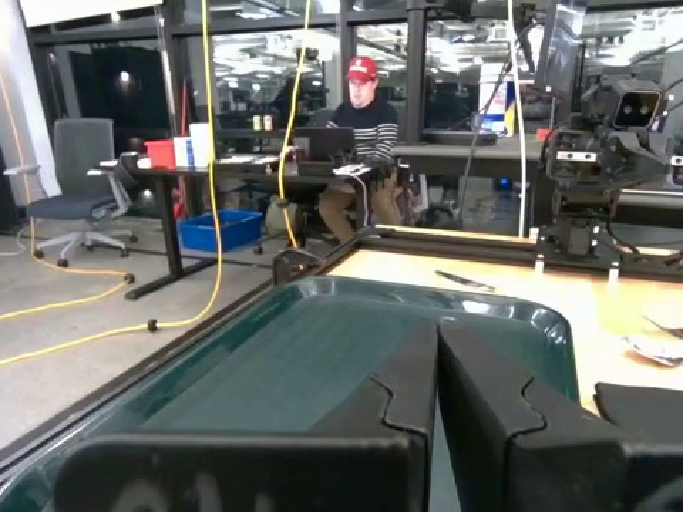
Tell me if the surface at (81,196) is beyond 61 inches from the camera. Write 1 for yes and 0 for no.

1

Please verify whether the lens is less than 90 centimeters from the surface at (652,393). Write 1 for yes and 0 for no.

1

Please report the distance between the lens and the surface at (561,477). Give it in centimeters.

4.4 centimeters

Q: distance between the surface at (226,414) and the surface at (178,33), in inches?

156.4 inches

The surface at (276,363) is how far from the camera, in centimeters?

46.0 centimeters

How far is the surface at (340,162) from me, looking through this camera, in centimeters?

268.9 centimeters

